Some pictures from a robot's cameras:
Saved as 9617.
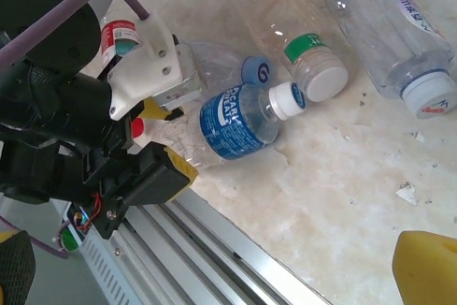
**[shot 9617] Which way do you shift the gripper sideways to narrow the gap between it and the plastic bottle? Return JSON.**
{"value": "right"}

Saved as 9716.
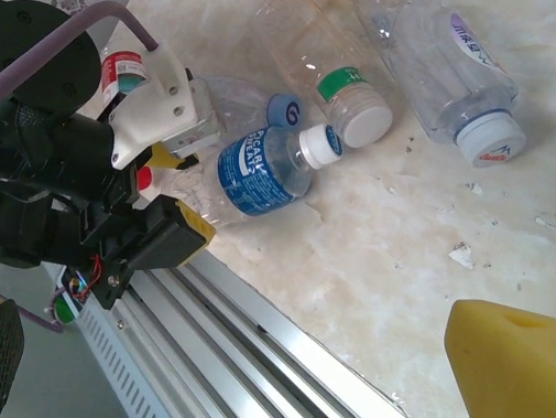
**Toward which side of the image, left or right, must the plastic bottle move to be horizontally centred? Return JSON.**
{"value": "left"}

